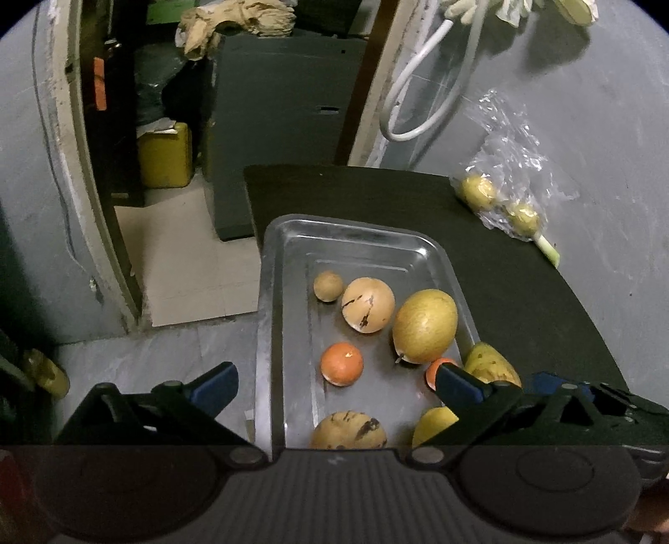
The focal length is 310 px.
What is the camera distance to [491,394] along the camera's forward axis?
0.093 metres

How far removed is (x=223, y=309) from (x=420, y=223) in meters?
0.892

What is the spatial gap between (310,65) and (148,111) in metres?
0.859

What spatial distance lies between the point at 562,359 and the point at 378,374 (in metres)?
0.265

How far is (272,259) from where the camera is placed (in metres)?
0.284

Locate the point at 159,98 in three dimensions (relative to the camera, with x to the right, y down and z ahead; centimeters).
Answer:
(-83.0, -88.9, 106.7)

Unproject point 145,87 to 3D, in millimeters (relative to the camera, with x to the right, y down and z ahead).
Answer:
(-882, -928, 989)

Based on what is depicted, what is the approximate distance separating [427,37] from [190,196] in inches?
53.41

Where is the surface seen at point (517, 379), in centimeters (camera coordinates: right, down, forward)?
(13.9, 7.0, 20.4)

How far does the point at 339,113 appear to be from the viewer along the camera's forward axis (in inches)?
40.27

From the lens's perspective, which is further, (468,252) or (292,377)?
(468,252)

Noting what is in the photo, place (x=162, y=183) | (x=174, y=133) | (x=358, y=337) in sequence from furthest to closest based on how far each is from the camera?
(x=162, y=183), (x=174, y=133), (x=358, y=337)

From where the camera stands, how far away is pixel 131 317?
2.948 ft

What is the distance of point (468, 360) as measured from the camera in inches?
9.31

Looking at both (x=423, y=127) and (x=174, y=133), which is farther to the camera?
(x=174, y=133)

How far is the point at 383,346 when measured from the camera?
0.268 m

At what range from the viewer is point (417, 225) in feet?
1.323

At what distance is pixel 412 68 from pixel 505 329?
0.477 metres

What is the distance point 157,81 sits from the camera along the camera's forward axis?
1.009 m

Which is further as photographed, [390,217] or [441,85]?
[441,85]

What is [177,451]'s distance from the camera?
5.4 cm

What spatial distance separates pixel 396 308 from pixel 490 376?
120 mm

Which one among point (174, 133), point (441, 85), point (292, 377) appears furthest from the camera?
point (174, 133)
